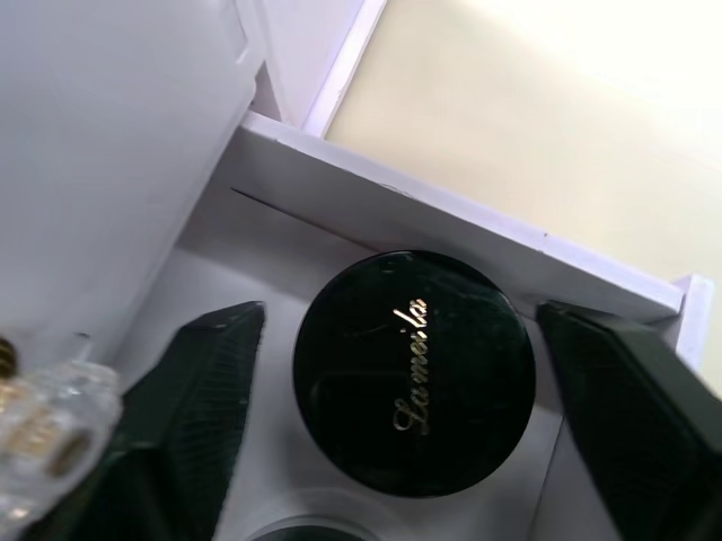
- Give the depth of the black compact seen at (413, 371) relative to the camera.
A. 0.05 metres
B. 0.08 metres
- B
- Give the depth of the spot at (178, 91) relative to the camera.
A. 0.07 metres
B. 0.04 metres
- A
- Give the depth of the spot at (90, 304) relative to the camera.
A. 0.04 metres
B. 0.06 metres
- B
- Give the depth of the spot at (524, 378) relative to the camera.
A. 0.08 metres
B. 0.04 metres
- A
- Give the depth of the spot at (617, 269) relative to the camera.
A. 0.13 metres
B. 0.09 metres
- B
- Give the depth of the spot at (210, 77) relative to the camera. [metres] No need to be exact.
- 0.07 metres
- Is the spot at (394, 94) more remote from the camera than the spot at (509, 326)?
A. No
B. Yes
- B
